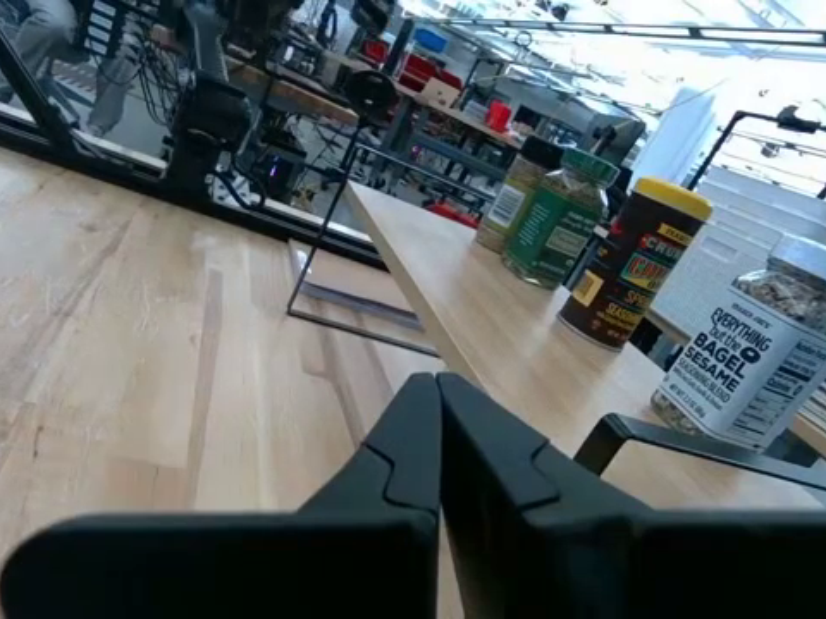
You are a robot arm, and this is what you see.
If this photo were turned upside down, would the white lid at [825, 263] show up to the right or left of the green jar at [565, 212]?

Left.

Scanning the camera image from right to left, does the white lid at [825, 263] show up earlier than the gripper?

Yes.

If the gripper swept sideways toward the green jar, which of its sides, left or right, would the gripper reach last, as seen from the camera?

Right.

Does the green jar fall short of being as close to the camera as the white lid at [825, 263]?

Yes.

